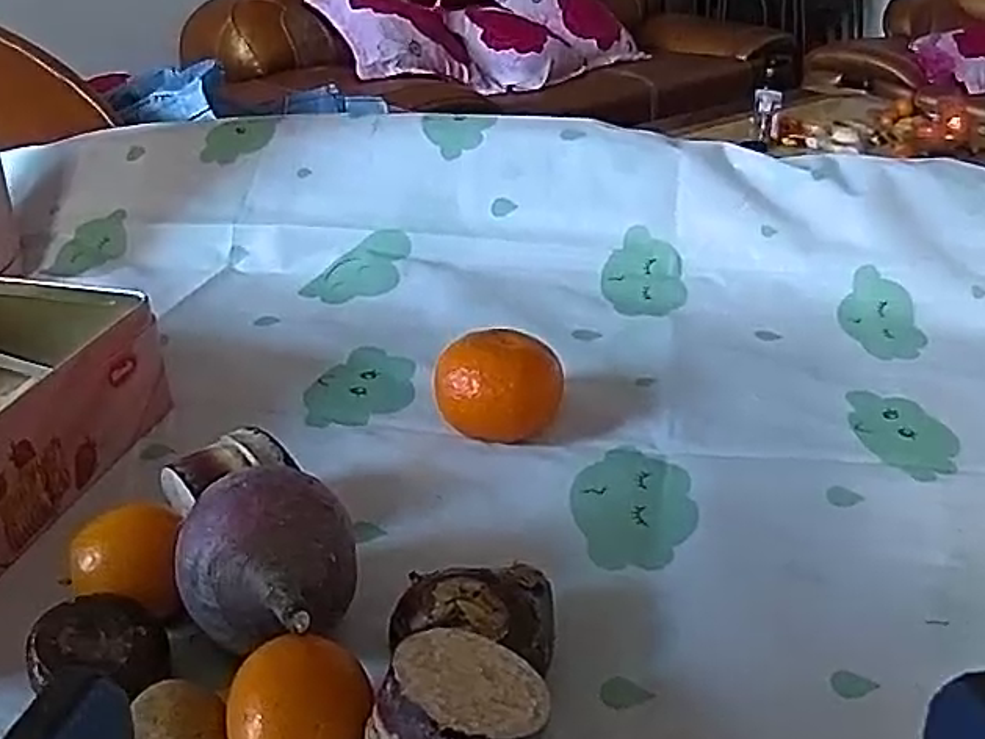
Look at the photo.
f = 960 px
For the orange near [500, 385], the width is 4.7 cm.
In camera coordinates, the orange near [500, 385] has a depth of 34.4 cm.
